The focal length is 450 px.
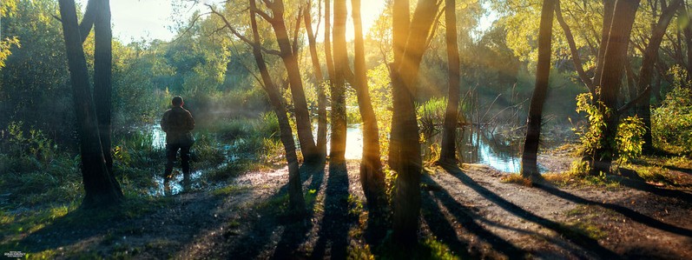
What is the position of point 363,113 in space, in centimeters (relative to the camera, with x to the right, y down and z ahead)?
(31, -29, 798)

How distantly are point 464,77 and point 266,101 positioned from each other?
1739 centimetres

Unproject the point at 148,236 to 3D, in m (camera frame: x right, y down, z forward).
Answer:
(-2.73, 1.47, 6.19)

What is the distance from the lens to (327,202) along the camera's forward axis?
26.6 feet

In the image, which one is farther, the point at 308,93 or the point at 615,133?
the point at 308,93

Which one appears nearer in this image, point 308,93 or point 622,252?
point 622,252

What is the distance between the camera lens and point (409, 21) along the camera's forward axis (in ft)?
20.6

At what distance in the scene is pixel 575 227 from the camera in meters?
6.14

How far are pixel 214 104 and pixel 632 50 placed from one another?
26304mm

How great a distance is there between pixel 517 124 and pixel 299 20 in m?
16.8

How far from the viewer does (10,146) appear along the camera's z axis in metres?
12.9

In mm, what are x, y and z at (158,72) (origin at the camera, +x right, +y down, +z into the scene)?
(-14944, -4566, 35594)

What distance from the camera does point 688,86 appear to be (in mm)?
16391

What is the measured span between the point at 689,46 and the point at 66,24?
20959 millimetres

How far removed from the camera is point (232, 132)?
22.5 metres

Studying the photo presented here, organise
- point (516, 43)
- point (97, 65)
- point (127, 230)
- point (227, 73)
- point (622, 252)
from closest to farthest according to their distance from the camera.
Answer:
point (622, 252)
point (127, 230)
point (97, 65)
point (516, 43)
point (227, 73)

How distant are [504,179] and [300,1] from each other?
8123 mm

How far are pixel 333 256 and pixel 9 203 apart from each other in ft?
22.8

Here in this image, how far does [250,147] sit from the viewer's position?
690 inches

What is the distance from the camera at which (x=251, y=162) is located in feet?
46.1

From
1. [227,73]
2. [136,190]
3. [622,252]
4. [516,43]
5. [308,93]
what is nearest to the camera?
[622,252]

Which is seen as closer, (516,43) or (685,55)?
(516,43)

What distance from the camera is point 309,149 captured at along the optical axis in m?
12.1
